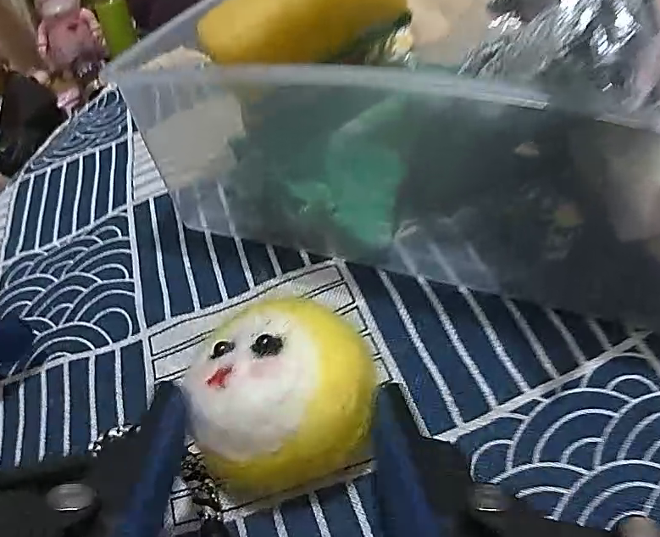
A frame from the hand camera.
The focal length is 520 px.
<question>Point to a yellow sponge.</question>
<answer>x=303, y=2</answer>
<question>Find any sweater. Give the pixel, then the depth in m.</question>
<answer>not in view</answer>
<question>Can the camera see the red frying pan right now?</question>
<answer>no</answer>
